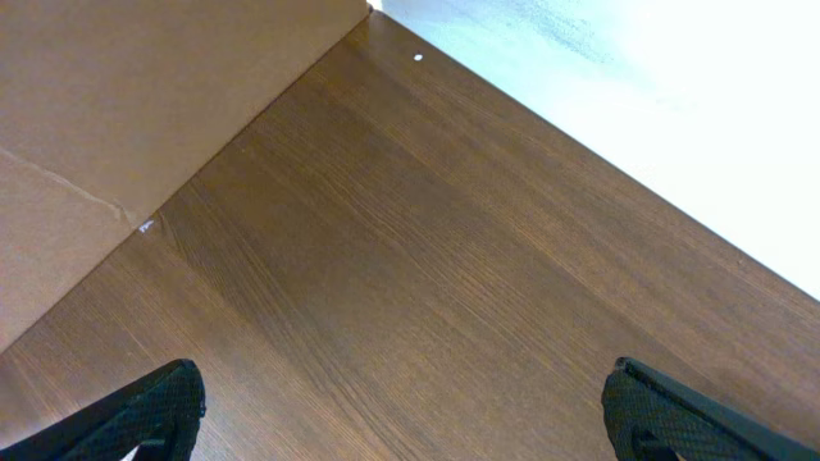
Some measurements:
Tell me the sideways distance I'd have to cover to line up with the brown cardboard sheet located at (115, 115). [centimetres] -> Left: 28.6 cm
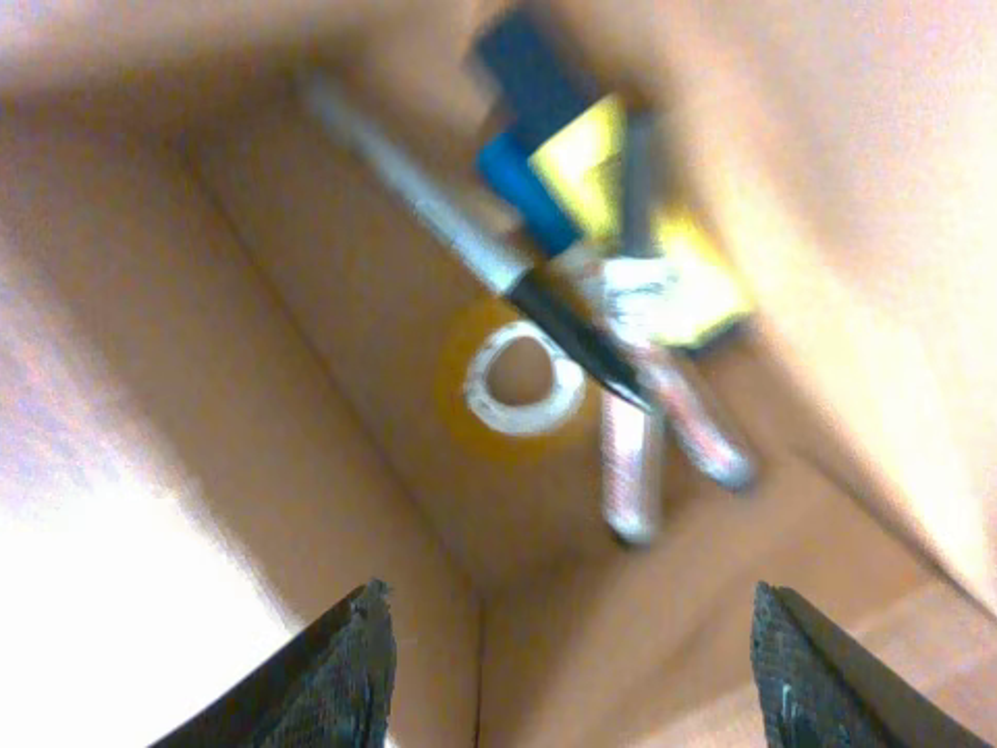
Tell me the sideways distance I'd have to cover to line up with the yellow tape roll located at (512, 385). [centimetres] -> Left: 2.3 cm
